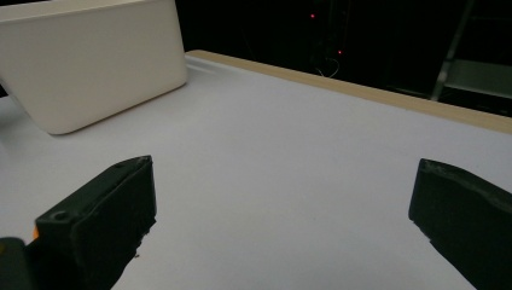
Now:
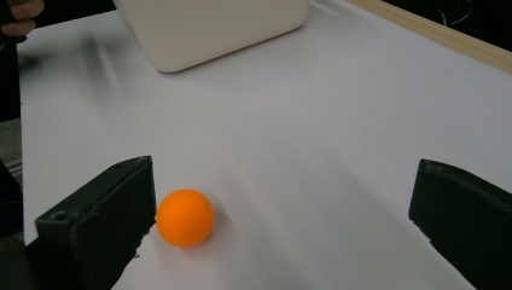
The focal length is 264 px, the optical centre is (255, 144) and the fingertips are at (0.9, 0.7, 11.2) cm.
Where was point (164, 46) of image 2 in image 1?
[53, 110]
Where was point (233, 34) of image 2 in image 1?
[121, 94]
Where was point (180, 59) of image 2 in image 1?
[72, 120]
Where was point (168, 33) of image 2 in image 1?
[54, 98]
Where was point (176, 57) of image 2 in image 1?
[68, 118]
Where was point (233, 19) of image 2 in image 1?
[118, 82]
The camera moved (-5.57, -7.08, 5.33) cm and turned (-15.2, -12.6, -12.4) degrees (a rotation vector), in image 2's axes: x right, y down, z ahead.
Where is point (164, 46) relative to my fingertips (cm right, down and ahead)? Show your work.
In image 1: (53, 110)
Lens distortion: small
Corrected for the turn = (53, 110) rotated by (15.2, 12.6, 12.4) degrees = (138, 8)
Shift in y = 8 − 46 = -38 px
Pixels from centre = 8 − 144 = -136 px
Depth = (focal length × move down − pixels from centre × move ahead) ÷ shift = (264 × (-7.08) − (-136) × 5.33) ÷ (-38) = (-1869.12 − (-724.88)) ÷ (-38) = -1144.24 ÷ (-38) = 30.1 cm
Right of the camera ≈ -10.4 cm
Down from the camera ≈ -11.3 cm
From the fingertips = (right, down, depth) − fingertips = (-10.4, -11.3, 30.1) − (0.9, 0.7, 11.2) = (-11.3, -12.0, 18.9) cm
Would the fingertips close on that exact spot? no
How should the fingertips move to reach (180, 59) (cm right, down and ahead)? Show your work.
In image 1: (72, 120)
Lens distortion: small
Corrected for the turn = (72, 120) rotated by (15.2, 12.6, 12.4) degrees = (153, 21)
Shift in y = 21 − 59 = -38 px
Pixels from centre = 21 − 144 = -123 px
Depth = (focal length × move down − pixels from centre × move ahead) ÷ shift = (264 × (-7.08) − (-123) × 5.33) ÷ (-38) = (-1869.12 − (-655.59)) ÷ (-38) = -1213.53 ÷ (-38) = 31.9 cm
Right of the camera = (x − centre x) × depth ÷ focal length = (180 − 255) × 31.9 ÷ 264 = -9.1 cm
Down from the camera = (y − centre y) × depth ÷ focal length = (59 − 144) × 31.9 ÷ 264 = -10.3 cm
From the fingertips = (right, down, depth) − fingertips = (-9.1, -10.3, 31.9) − (0.9, 0.7, 11.2) = (-10.0, -11.0, 20.7) cm
Would the fingertips close on that exact spot? no
